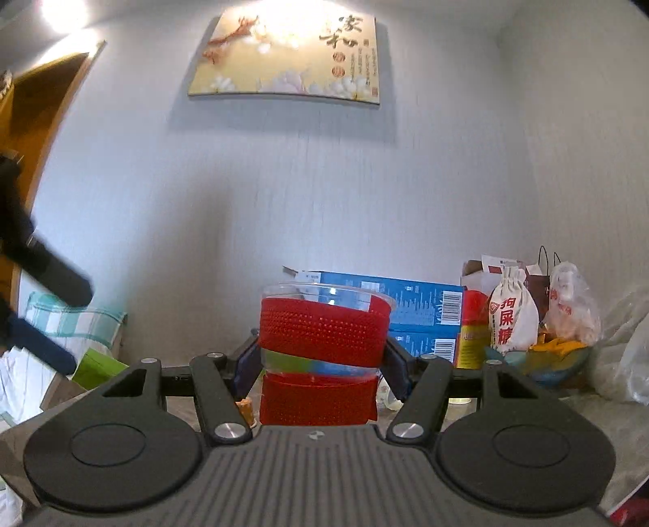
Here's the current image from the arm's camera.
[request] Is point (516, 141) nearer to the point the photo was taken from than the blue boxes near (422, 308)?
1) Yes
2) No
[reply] 2) No
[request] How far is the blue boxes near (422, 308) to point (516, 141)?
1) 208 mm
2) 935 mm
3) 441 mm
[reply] 2) 935 mm
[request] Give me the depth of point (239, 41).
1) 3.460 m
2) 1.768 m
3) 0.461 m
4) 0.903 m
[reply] 4) 0.903 m
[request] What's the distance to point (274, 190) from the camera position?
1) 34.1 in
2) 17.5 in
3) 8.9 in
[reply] 1) 34.1 in
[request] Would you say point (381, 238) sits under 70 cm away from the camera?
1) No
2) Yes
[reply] 1) No
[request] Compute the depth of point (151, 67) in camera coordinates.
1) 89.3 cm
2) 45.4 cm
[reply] 1) 89.3 cm
